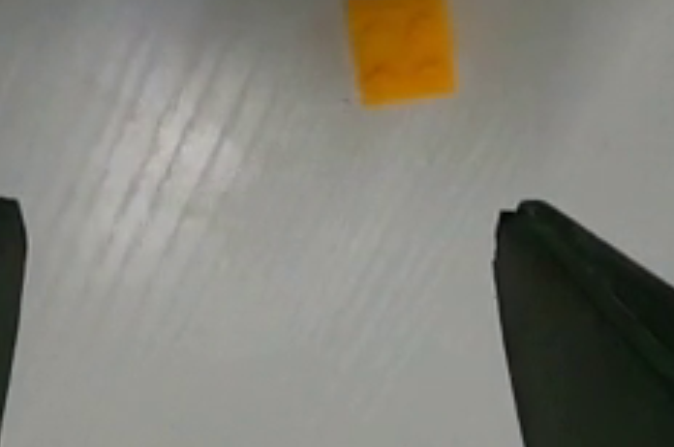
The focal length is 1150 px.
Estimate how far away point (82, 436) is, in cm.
21.9
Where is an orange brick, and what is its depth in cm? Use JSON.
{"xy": [402, 42], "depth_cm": 18.7}
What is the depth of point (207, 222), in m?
0.203
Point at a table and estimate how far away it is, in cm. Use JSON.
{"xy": [257, 227], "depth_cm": 20.3}
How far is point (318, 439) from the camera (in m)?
0.221
